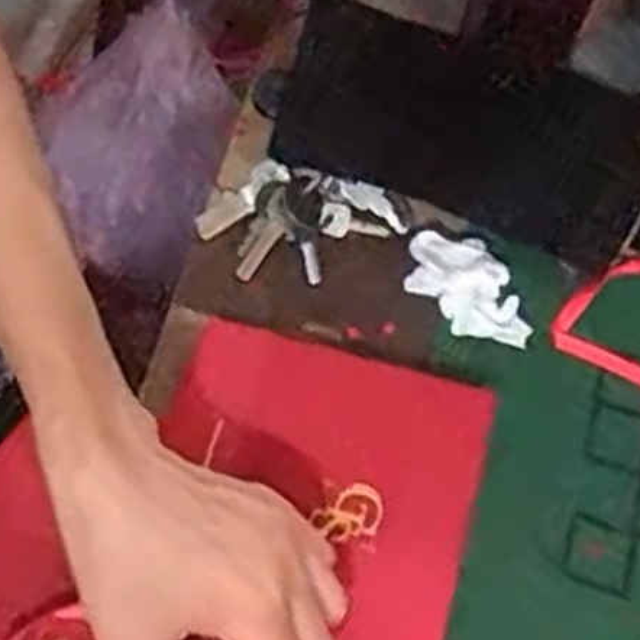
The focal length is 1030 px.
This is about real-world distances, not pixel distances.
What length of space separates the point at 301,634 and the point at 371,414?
10.9cm

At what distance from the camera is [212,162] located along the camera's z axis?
35.89 inches

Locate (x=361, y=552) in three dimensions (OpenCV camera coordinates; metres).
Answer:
(0.017, 0.098, 0.453)

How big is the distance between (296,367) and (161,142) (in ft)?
1.61

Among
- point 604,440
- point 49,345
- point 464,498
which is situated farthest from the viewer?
point 604,440

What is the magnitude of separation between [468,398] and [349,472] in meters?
0.06

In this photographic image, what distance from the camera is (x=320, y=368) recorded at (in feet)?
1.58

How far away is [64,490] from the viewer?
0.40m

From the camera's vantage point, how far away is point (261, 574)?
38.0 centimetres

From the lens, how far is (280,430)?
477 mm

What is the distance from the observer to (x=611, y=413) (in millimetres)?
506

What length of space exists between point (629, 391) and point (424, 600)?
0.489 feet

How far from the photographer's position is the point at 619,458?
0.50m

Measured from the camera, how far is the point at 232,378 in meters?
0.49

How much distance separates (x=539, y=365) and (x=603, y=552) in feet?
0.30

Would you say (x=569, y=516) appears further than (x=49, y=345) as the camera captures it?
Yes

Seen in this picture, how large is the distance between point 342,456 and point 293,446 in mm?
23

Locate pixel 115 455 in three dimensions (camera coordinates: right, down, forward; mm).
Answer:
(-77, 50, 394)

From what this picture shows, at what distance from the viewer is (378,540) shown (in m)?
0.45

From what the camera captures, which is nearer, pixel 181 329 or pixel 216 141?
pixel 181 329

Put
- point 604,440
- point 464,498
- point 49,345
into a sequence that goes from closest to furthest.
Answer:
point 49,345 < point 464,498 < point 604,440

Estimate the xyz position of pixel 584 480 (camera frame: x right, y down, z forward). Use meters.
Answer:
(0.123, 0.074, 0.494)

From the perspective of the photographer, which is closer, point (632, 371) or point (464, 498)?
point (464, 498)
